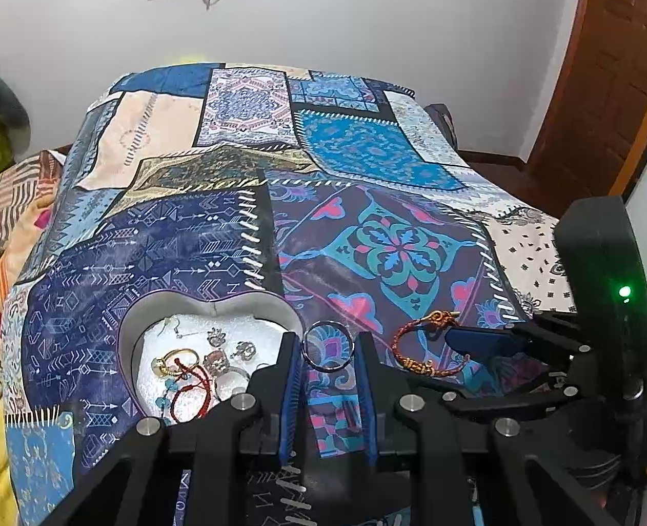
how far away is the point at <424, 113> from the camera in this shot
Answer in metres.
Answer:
0.676 metres
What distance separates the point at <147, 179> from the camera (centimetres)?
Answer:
32.9 centimetres
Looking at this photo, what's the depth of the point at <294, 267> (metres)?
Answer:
0.222 metres
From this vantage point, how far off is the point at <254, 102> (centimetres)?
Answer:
55.2 centimetres
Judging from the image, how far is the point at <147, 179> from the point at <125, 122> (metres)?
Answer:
0.208 metres
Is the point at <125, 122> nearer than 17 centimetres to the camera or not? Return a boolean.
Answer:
false
